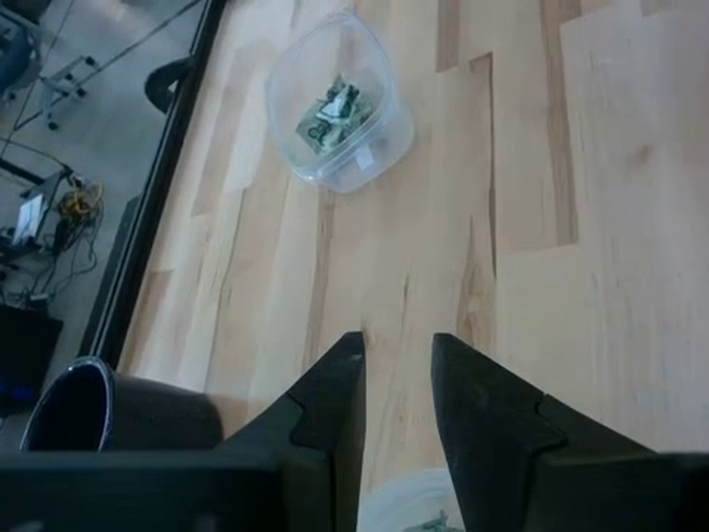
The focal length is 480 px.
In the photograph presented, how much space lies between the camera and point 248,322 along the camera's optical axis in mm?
361

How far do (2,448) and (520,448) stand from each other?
2.877 metres

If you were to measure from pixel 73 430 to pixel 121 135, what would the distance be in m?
2.999

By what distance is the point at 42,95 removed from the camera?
3629 millimetres

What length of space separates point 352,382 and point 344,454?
1.2cm

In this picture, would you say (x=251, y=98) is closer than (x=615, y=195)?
No

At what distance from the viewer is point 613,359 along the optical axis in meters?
0.211

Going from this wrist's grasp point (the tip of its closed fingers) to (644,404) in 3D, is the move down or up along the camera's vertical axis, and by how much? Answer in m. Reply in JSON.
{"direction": "down", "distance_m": 0.038}

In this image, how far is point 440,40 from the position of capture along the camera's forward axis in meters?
0.358

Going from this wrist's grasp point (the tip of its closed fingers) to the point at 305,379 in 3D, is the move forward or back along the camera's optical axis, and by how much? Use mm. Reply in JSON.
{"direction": "back", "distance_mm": 29}

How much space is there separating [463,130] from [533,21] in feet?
0.284

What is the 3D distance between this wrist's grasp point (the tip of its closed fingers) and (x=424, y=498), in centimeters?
12.3

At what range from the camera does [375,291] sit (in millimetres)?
303

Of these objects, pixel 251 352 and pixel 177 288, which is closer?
pixel 251 352

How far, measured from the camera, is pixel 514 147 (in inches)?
11.24

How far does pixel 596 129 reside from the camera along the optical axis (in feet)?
0.851

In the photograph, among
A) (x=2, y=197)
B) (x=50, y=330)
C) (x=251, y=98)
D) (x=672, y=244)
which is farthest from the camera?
(x=2, y=197)

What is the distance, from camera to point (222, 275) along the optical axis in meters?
0.403

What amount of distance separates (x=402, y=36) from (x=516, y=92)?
13.1 cm

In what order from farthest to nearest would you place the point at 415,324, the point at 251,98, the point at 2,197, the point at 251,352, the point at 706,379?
the point at 2,197 > the point at 251,98 > the point at 251,352 > the point at 415,324 > the point at 706,379

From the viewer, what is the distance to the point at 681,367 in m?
0.196

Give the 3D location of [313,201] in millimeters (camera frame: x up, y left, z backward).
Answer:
(50, 31, -372)

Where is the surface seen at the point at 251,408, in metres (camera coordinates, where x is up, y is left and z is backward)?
(-0.097, 0.070, -0.326)

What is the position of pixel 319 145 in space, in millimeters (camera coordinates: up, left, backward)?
(95, 27, -377)

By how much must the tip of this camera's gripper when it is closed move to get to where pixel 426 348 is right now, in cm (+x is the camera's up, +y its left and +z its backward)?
(-2.6, -3.0, -15.9)

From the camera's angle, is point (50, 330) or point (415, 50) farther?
point (50, 330)

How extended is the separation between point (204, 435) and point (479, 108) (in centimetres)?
28.2
